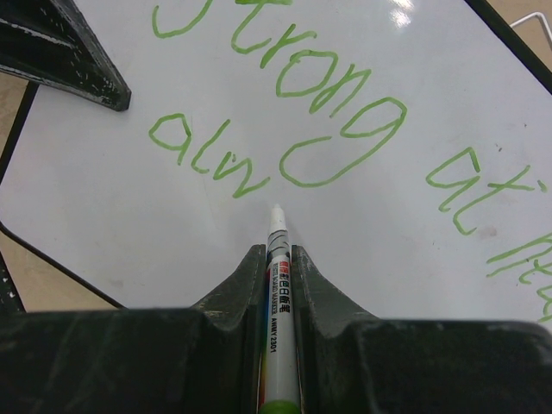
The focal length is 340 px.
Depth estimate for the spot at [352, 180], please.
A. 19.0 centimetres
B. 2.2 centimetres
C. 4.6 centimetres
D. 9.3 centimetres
A
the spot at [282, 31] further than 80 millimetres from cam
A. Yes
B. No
A
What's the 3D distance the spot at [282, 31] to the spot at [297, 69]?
1.9 centimetres
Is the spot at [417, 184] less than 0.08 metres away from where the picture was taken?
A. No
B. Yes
A
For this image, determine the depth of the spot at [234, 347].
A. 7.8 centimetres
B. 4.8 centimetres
B
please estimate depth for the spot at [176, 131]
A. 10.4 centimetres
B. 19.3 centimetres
B
